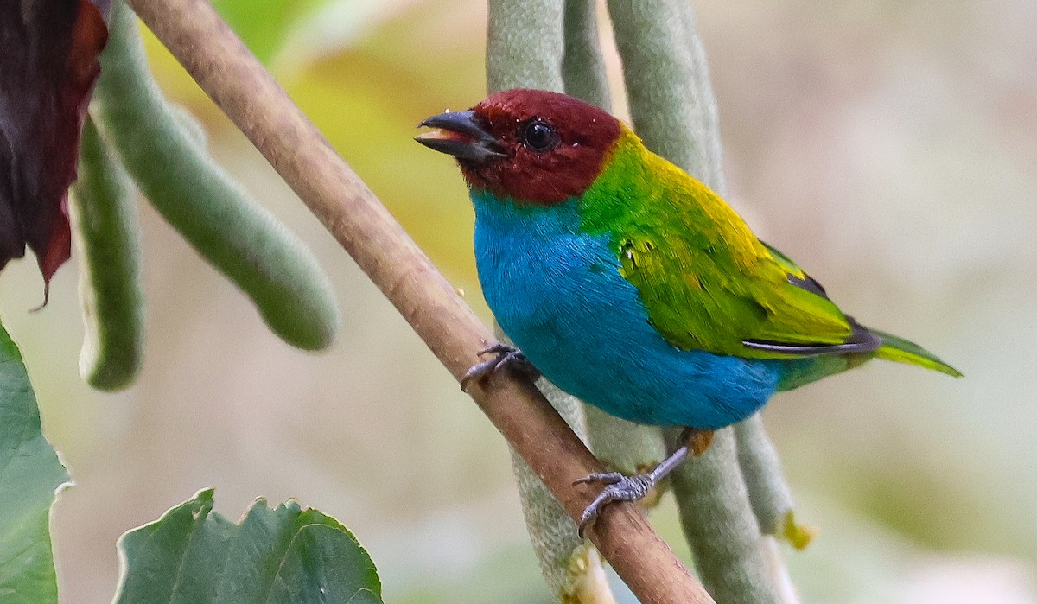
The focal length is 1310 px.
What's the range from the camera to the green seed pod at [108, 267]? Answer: 10.4 inches
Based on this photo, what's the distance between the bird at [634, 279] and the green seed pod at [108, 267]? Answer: 4.2 inches
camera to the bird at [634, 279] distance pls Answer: 10.5 inches
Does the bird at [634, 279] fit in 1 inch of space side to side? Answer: No
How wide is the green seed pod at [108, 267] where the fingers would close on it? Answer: 0.5 inches
